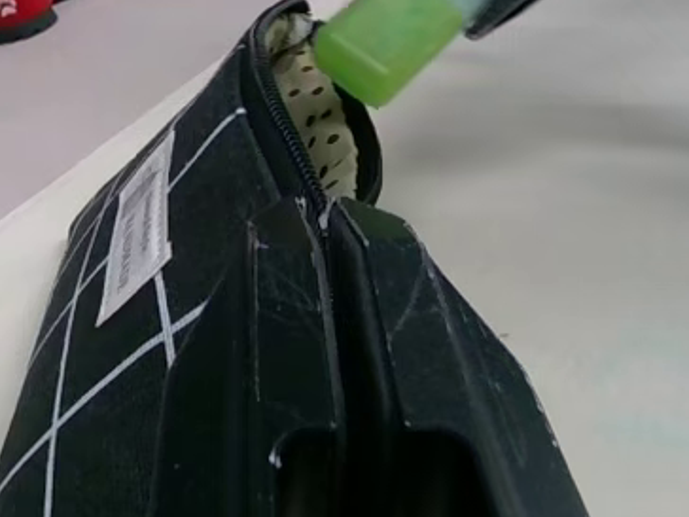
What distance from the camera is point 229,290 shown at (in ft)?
0.244

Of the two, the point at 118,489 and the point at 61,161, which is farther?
the point at 61,161

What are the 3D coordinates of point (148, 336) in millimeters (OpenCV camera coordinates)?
(-38, 15, 143)

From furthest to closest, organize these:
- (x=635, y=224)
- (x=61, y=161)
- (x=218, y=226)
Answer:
(x=61, y=161) > (x=635, y=224) > (x=218, y=226)

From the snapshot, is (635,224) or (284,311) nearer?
(284,311)

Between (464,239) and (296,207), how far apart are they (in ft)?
0.511

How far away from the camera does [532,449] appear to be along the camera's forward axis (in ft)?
0.220

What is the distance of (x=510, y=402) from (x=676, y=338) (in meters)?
0.142

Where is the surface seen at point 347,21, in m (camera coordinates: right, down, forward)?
(0.001, -0.057, 0.177)

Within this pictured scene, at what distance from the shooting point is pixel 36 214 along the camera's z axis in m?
0.302

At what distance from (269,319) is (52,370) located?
118 mm

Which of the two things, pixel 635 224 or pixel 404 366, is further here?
pixel 635 224

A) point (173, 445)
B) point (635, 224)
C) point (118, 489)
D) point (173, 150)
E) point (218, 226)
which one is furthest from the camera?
point (635, 224)

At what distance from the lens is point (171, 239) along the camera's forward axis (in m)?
0.159

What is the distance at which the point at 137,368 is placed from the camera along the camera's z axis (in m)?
0.139

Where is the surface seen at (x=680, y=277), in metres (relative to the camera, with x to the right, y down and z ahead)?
(0.089, 0.004, 0.211)

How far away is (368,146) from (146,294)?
0.070 m

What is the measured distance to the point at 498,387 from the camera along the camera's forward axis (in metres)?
0.070

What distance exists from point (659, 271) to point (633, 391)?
0.044 metres

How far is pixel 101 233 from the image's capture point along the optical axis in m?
0.194

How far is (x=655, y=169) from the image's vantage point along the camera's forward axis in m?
0.249

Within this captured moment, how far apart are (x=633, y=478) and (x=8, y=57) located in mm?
475

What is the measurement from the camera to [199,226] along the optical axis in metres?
0.153
